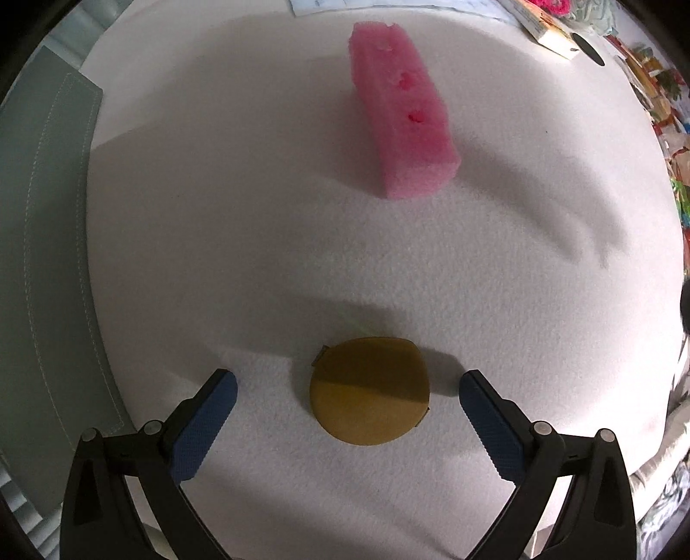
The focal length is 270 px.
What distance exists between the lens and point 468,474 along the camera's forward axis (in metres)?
0.12

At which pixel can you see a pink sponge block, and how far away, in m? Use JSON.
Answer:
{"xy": [398, 110], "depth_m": 0.075}

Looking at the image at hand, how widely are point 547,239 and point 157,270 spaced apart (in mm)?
213

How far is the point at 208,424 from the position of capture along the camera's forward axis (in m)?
0.08

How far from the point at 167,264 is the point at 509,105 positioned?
0.725 ft

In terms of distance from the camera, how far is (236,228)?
11.4 centimetres

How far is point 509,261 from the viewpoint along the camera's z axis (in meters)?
0.12

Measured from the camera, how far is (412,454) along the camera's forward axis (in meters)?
0.12

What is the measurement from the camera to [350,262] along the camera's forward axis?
0.12 m

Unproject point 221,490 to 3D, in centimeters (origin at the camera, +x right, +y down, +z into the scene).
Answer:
(-8.0, 12.5, 11.9)

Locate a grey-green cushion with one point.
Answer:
(47, 258)

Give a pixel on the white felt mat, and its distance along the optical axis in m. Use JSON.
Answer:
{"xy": [258, 258], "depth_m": 0.115}

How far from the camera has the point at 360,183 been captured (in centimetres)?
11.4

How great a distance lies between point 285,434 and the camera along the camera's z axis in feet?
0.39

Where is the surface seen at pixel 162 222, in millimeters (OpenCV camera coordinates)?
(-99, -38, 113)

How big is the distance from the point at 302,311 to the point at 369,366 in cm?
3.8

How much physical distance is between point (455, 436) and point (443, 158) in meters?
0.13
